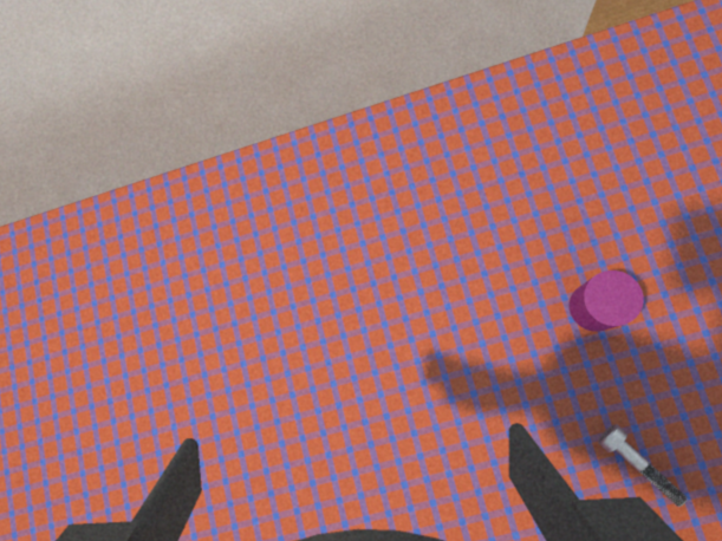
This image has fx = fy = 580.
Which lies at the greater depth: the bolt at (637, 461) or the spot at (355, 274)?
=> Farther: the spot at (355, 274)
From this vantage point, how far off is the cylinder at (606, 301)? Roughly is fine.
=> It's about 310 millimetres away.
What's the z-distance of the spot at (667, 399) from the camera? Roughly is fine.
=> About 336 millimetres.
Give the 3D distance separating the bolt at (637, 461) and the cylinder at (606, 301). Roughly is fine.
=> Somewhere around 94 millimetres.
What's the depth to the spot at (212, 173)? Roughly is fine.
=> It's roughly 409 millimetres from the lens.
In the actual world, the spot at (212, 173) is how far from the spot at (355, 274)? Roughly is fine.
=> Somewhere around 128 millimetres.
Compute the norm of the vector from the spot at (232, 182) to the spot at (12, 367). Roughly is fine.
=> Around 205 millimetres.
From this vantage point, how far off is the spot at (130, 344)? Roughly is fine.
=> The camera is 396 millimetres from the spot at (130, 344).
